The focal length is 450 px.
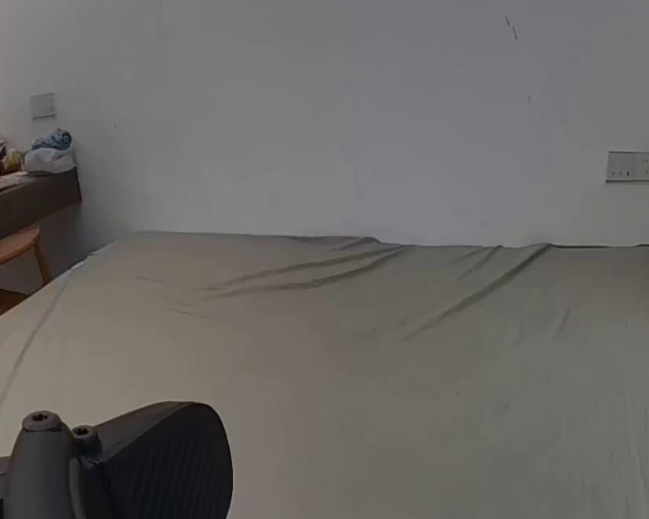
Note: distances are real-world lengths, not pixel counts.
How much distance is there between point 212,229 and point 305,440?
3.386 ft

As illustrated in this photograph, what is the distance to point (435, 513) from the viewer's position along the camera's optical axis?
0.53m

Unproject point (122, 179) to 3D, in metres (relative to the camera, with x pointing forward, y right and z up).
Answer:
(1.632, -0.783, 0.268)

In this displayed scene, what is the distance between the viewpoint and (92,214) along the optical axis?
1.75 metres

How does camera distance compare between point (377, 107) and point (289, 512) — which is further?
point (377, 107)

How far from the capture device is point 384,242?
4.594 feet

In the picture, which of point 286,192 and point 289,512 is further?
point 286,192

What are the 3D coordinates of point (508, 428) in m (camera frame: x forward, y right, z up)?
(0.641, 0.271, -0.277)

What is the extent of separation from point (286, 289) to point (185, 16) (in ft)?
3.04

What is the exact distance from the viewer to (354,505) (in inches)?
22.46

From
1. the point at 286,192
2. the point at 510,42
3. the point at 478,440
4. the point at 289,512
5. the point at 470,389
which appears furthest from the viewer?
the point at 286,192

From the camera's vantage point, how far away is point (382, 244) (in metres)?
1.37

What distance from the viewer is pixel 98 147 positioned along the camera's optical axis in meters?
1.62

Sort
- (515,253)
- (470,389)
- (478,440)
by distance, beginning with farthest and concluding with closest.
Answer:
(515,253) > (470,389) > (478,440)

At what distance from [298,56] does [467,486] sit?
117.5cm

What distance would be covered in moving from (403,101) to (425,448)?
3.069ft

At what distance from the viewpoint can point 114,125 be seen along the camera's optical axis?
1553 millimetres

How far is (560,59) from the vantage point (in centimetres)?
102.3

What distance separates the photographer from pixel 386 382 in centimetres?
80.0

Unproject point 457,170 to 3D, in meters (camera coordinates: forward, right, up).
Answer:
(1.245, 0.381, 0.258)

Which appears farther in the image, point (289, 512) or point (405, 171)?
point (405, 171)

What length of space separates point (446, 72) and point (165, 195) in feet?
3.48

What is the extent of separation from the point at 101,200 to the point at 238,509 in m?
1.47
